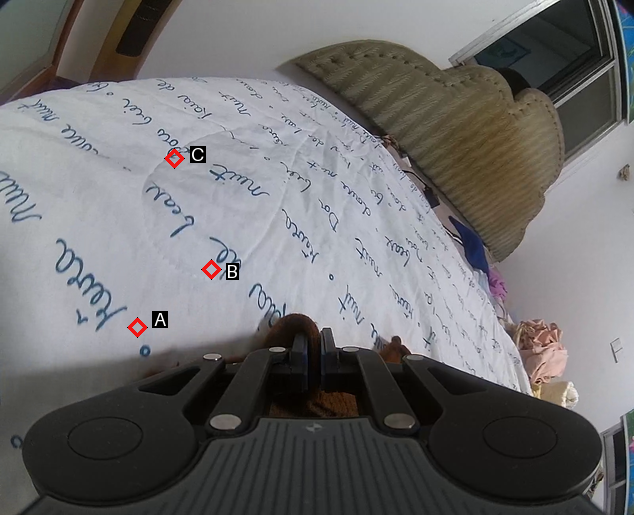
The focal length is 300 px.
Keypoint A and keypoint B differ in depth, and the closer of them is keypoint A.
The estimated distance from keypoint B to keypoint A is 5.0 centimeters.
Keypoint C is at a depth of 17.4 centimeters.
